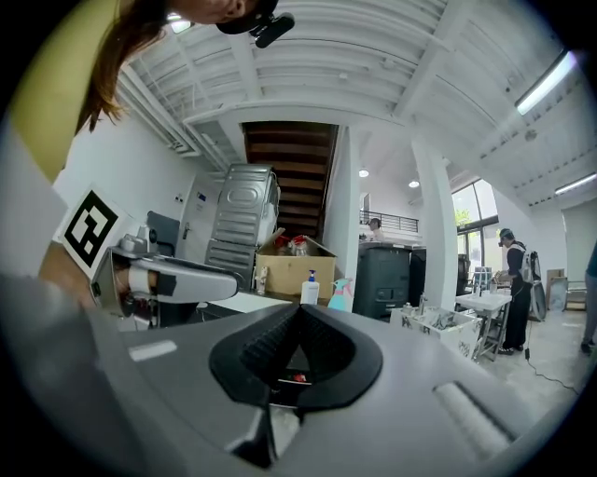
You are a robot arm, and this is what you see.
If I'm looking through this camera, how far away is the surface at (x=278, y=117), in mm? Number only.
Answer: 1354
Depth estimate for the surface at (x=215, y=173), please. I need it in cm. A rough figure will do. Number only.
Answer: 266
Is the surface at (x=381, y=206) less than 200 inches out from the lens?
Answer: no
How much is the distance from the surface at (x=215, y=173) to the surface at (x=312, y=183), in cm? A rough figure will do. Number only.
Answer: 214
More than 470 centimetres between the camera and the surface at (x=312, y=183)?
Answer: no
